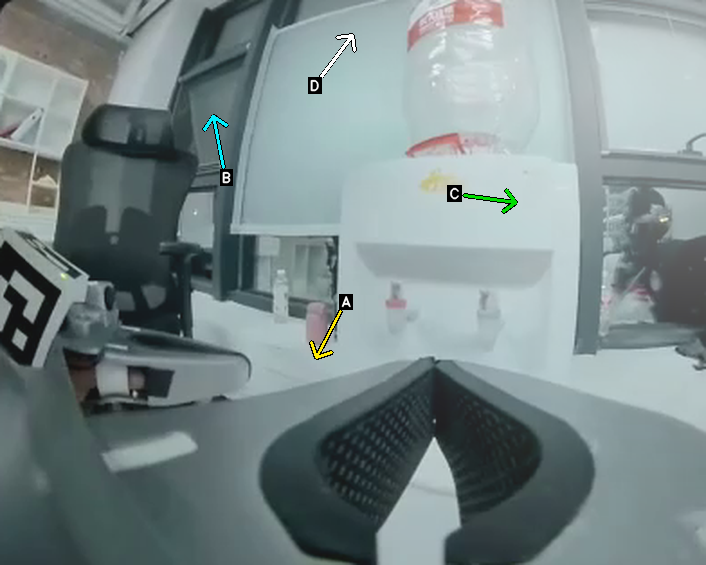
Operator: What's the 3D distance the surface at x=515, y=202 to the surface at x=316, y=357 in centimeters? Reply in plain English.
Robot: The straight-line distance between the surface at x=515, y=202 and the surface at x=316, y=357 is 78.2 cm.
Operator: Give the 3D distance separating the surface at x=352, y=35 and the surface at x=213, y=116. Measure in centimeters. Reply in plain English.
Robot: The surface at x=352, y=35 and the surface at x=213, y=116 are 109.0 cm apart.
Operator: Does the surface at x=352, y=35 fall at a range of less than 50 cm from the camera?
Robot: no
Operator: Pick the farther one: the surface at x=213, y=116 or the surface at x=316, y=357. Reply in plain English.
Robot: Checking the surface at x=213, y=116 against the surface at x=316, y=357, the farther from the camera turns out to be the surface at x=213, y=116.
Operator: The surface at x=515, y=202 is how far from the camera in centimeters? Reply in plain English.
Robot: The camera depth at the surface at x=515, y=202 is 23.5 cm.
